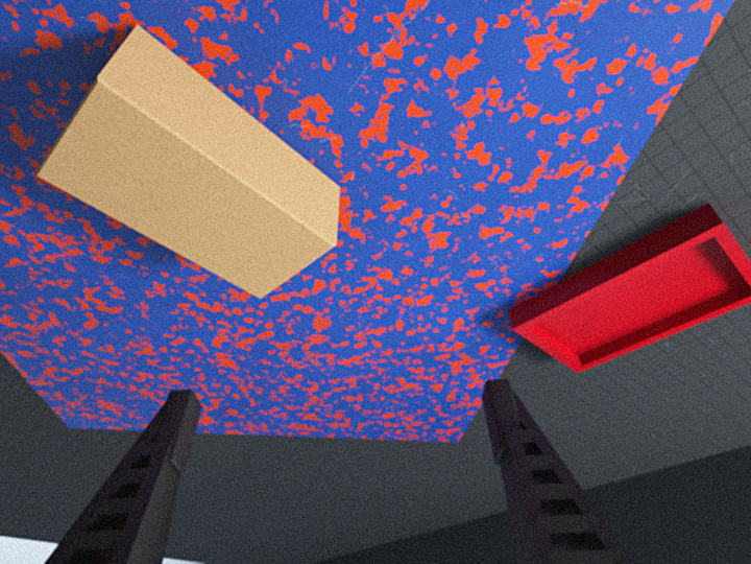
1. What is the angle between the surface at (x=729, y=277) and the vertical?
90°
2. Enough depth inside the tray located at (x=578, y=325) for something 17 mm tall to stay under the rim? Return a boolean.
false
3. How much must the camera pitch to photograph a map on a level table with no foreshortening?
50°
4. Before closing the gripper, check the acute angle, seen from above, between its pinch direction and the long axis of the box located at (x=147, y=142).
48°
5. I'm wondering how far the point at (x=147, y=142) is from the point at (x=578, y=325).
242 mm
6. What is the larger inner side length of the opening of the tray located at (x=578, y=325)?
98 mm
